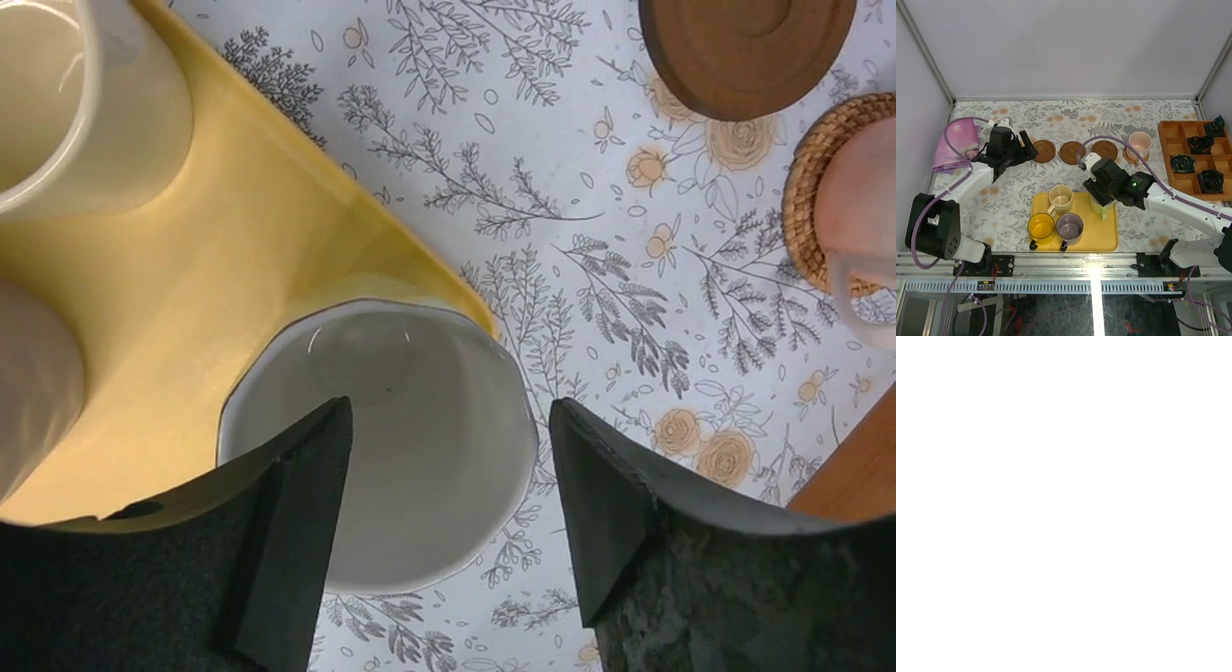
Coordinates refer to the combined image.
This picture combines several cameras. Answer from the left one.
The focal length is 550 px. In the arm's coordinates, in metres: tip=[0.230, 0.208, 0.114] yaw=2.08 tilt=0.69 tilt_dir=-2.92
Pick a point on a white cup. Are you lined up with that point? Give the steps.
White cup: at (386, 448)
Spot straight below the gripper: (402, 340)
Error right in the image ≈ -0.013 m
Error up in the image ≈ -0.034 m
Image right, in the arm's axes = (cos(yaw), sin(yaw)) = (cos(2.08), sin(2.08)) = (-0.487, 0.873)
Image up, in the arm's axes = (-sin(yaw), cos(yaw)) = (-0.873, -0.487)
Move = error right × image right + error up × image up = -0.013 × (-0.487, 0.873) + (-0.034) × (-0.873, -0.487) = (0.036, 0.005) m
New position = tip + move = (0.230, 0.208) + (0.036, 0.005) = (0.266, 0.213) m
Distance to move = √(0.036² + 0.005²) = 0.036 m
Lined up (within 0.02 m)? 0.036 ≥ 0.02, so no
